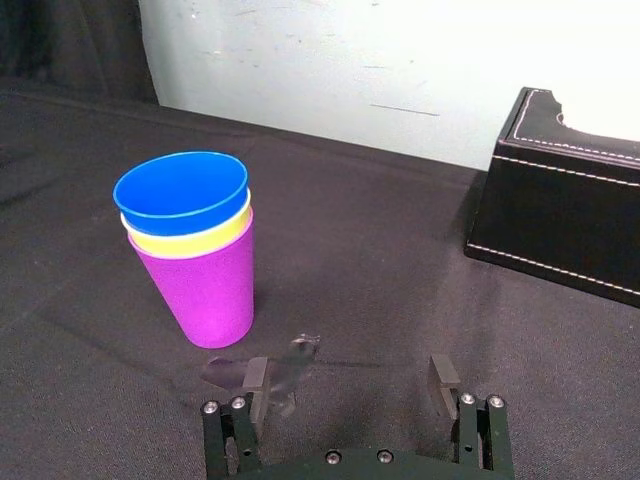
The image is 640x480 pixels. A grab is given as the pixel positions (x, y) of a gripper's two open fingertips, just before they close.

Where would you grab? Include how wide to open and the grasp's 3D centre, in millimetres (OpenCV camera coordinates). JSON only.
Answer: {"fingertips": [[108, 249], [272, 212]], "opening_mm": 83, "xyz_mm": [-66, -8, 203]}

